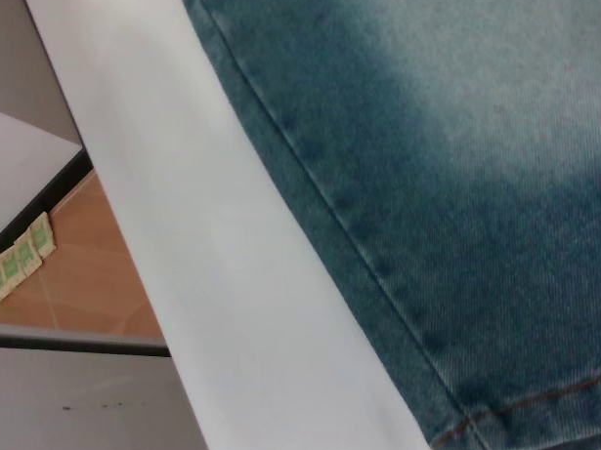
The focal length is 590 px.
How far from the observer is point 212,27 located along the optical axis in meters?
0.310

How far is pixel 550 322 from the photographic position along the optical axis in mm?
200

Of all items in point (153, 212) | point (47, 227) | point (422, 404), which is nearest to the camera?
point (422, 404)

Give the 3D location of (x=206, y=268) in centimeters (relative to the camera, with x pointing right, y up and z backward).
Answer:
(-4.4, -2.1, -28.1)

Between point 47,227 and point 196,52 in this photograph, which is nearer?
point 196,52

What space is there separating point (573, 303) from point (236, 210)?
149mm

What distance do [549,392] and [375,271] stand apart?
74mm

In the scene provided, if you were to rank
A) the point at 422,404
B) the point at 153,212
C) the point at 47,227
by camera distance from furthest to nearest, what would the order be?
the point at 47,227, the point at 153,212, the point at 422,404

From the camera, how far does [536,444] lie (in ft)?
0.640

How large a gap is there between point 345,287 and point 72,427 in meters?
0.325

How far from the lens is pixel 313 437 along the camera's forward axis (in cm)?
23.6

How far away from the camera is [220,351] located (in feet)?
0.875

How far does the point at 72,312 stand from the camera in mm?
1224

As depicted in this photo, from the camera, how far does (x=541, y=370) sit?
7.81 inches

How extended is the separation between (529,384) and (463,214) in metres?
0.064

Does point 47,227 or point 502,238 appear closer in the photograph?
point 502,238

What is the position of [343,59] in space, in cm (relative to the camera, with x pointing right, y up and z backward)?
(1.9, 7.4, -26.6)

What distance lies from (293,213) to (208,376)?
8.4 centimetres

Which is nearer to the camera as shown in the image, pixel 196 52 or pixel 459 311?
pixel 459 311

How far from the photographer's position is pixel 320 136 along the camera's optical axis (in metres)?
0.263

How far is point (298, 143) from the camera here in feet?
0.878

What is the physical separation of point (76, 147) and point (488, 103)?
3.820 feet

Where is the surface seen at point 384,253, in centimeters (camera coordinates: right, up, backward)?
(3.3, -1.1, -23.5)
